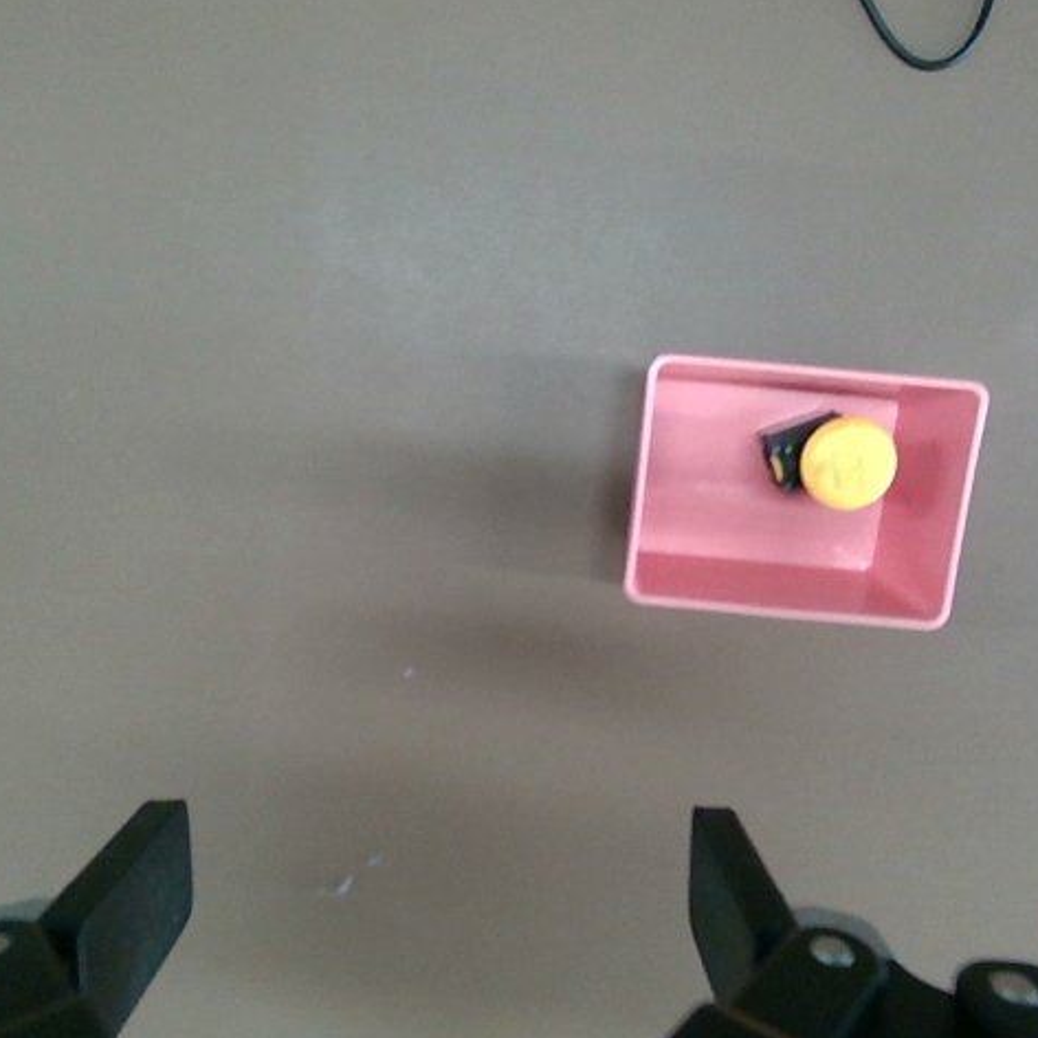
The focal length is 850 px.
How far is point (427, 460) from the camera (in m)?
0.442
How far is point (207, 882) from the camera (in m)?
0.492
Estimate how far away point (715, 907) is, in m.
0.129
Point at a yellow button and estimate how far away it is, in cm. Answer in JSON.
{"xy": [847, 458], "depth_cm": 35.2}
